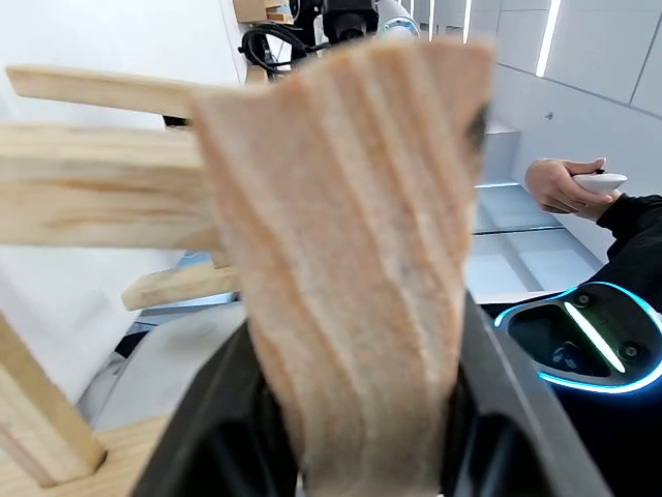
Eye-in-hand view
Q: Please tell me the depth of the surface at (432, 366) as seen from the camera. Give it in centimeters. Just the number.
A: 5.7
Q: Let me know the depth of the surface at (400, 472). Give it in centimeters. Just the number.
A: 6.2
Q: Report the depth value at the surface at (350, 332). Give it in centimeters. Just the number.
A: 5.5
Q: Give me the range from the camera to the surface at (283, 334). Give it in centimeters. Just the number.
A: 5.6
Q: Can you measure the surface at (350, 332) to the surface at (92, 168)? Give it in centimeters. Just the number.
A: 6.5
Q: From the camera, how far is the surface at (89, 209)? Give it in centimeters. Just the number.
A: 7.0
Q: What distance separates the surface at (393, 255) from the camera? Give it in centimeters. Just the number.
A: 5.5
